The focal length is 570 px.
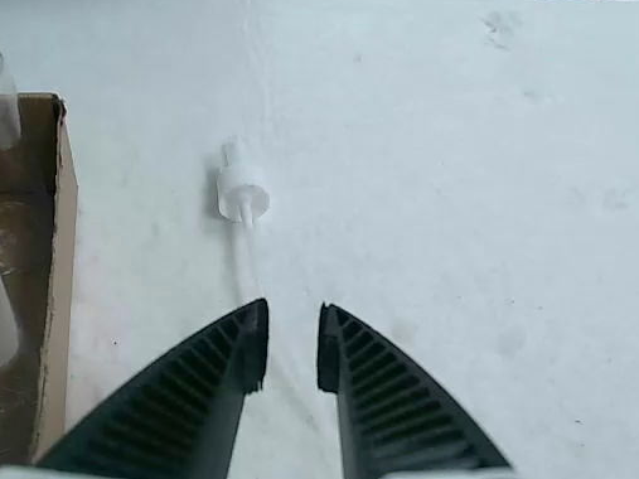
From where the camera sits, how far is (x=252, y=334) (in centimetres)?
12.7

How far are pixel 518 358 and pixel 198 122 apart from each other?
209 mm

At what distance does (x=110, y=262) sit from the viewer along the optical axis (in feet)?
0.836

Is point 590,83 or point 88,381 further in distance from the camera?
point 590,83

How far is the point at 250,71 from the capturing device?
361mm

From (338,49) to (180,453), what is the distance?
0.346 m

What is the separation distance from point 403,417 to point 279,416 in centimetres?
13.7

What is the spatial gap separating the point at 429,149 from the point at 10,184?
0.225 m

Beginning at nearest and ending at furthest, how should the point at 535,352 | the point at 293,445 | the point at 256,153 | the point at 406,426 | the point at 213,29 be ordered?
the point at 406,426
the point at 293,445
the point at 535,352
the point at 256,153
the point at 213,29

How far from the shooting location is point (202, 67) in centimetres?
35.7

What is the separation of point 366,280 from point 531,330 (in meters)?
0.080

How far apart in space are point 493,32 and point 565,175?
0.152 metres

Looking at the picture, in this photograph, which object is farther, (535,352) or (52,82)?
(52,82)

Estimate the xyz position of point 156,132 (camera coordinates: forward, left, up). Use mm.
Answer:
(312, 90, 59)

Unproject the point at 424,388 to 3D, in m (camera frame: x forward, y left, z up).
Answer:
(0.105, -0.019, -0.027)

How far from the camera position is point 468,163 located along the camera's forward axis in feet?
1.109

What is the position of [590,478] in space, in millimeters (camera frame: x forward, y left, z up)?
(231, -107, -95)

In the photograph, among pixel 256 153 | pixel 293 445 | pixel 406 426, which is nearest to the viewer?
pixel 406 426

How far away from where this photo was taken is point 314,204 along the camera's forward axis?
29.8cm

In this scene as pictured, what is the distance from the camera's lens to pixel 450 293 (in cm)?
27.6

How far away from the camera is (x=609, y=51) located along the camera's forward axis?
0.447m

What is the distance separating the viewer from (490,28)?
17.32 inches

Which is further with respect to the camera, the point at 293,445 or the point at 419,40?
the point at 419,40
